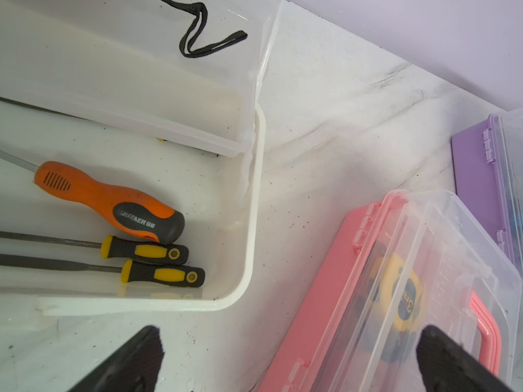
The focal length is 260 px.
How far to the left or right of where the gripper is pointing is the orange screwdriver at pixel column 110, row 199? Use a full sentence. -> The left/right gap between the gripper fingers and the orange screwdriver at pixel column 110, row 199 measures 135 millimeters to the left.
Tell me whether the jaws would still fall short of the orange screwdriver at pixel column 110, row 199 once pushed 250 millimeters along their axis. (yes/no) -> no
